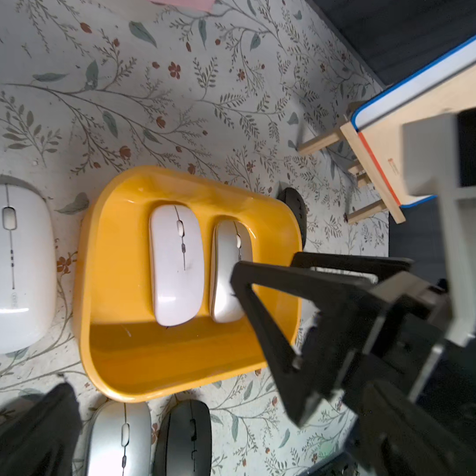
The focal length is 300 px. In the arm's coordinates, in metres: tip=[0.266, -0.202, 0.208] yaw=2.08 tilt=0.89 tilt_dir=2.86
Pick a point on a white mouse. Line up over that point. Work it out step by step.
White mouse: at (5, 257)
Going straight down, the gripper lands at: (87, 330)
Offset right in the picture ≈ -0.043 m
Offset up in the picture ≈ 0.044 m
Picture right, in the arm's axes = (cos(yaw), sin(yaw)) = (cos(2.08), sin(2.08)) = (-0.487, 0.873)
Picture up, in the arm's axes = (-sin(yaw), cos(yaw)) = (-0.873, -0.487)
Move = offset right × picture right + offset up × picture up = -0.043 × (-0.487, 0.873) + 0.044 × (-0.873, -0.487) = (-0.017, -0.059) m
New position = tip + move = (0.266, -0.202) + (-0.017, -0.059) = (0.249, -0.261) m
Distance to move = √((-0.017)² + (-0.059)²) = 0.061 m
Lined up before the move (within 0.02 m)? 0.061 ≥ 0.02, so no
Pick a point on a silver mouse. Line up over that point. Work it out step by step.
Silver mouse: at (232, 238)
Going straight down, the gripper lands at: (87, 330)
Offset right in the picture ≈ 0.165 m
Offset up in the picture ≈ 0.066 m
Picture right, in the arm's axes = (cos(yaw), sin(yaw)) = (cos(2.08), sin(2.08)) = (-0.487, 0.873)
Picture up, in the arm's axes = (-sin(yaw), cos(yaw)) = (-0.873, -0.487)
Move = offset right × picture right + offset up × picture up = 0.165 × (-0.487, 0.873) + 0.066 × (-0.873, -0.487) = (-0.138, 0.112) m
New position = tip + move = (0.266, -0.202) + (-0.138, 0.112) = (0.128, -0.090) m
Distance to move = √((-0.138)² + 0.112²) = 0.178 m
Lined up before the move (within 0.02 m)? 0.178 ≥ 0.02, so no
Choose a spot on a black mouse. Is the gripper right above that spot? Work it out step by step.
Black mouse: at (184, 444)
Going straight down, the gripper lands at: (87, 330)
Offset right in the picture ≈ 0.109 m
Offset up in the picture ≈ -0.120 m
Picture right, in the arm's axes = (cos(yaw), sin(yaw)) = (cos(2.08), sin(2.08)) = (-0.487, 0.873)
Picture up, in the arm's axes = (-sin(yaw), cos(yaw)) = (-0.873, -0.487)
Move = offset right × picture right + offset up × picture up = 0.109 × (-0.487, 0.873) + (-0.120) × (-0.873, -0.487) = (0.052, 0.154) m
New position = tip + move = (0.266, -0.202) + (0.052, 0.154) = (0.318, -0.048) m
Distance to move = √(0.052² + 0.154²) = 0.163 m
Lined up (within 0.02 m)? 0.163 ≥ 0.02, so no
